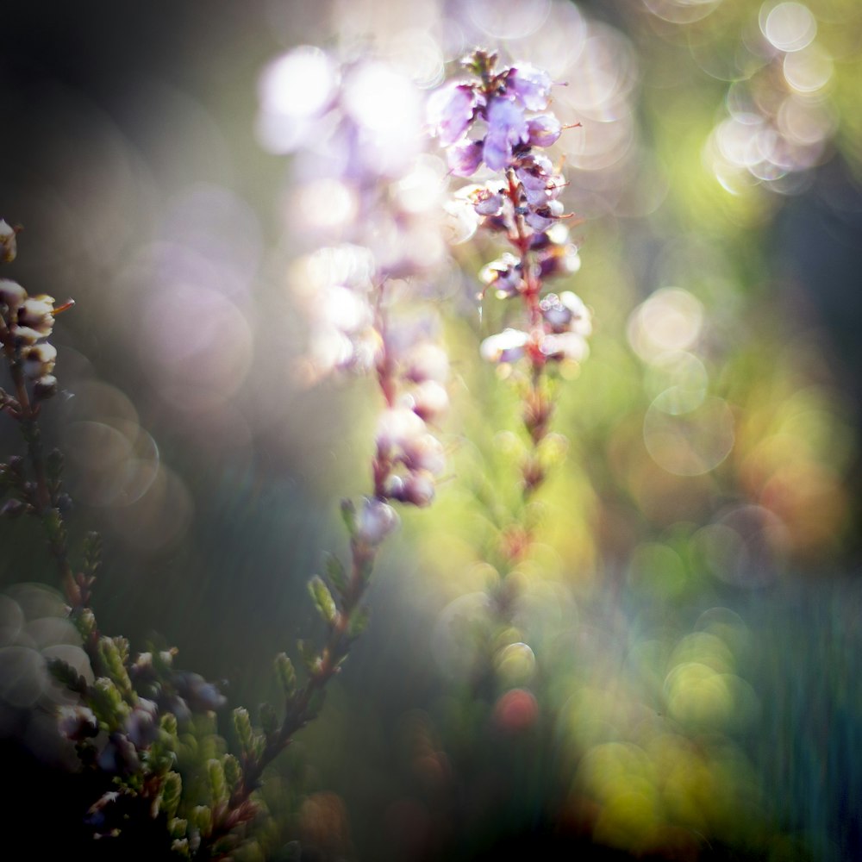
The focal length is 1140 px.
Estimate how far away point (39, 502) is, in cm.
7.3
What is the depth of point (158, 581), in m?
0.098
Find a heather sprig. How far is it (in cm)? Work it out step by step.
Pixel: (535, 243)
Opposite edges: (492, 53), (505, 618)
Size in the image = sqrt((505 - 492)^2 + (618 - 53)^2) = 565 px
True size: about 3.8 cm
Distance from the camera = focal length * true size / size in the image = 1140 * 3.8 / 565 = 7.7 cm
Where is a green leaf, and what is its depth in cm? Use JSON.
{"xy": [116, 663], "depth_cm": 7.0}
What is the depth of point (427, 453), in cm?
7.5
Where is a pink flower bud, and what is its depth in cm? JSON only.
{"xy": [451, 111], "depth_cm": 7.3}
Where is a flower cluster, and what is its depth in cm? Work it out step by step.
Pixel: (367, 253)
Opposite edges: (333, 57), (395, 522)
Size in the image = sqrt((395 - 333)^2 + (522 - 57)^2) = 469 px
True size: about 3.1 cm
Distance from the camera = focal length * true size / size in the image = 1140 * 3.1 / 469 = 7.5 cm
